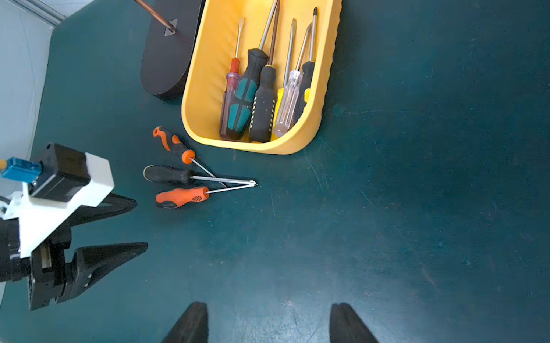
point (241, 145) z-depth = 254 mm
more distant of point (387, 284) / point (101, 49) = Point (101, 49)
distance point (101, 49) to point (469, 195) = 698 mm
point (62, 230)/point (96, 9) farther from lens = Point (96, 9)
point (494, 237) depth value = 215 mm
point (469, 195) range from camera = 228 mm
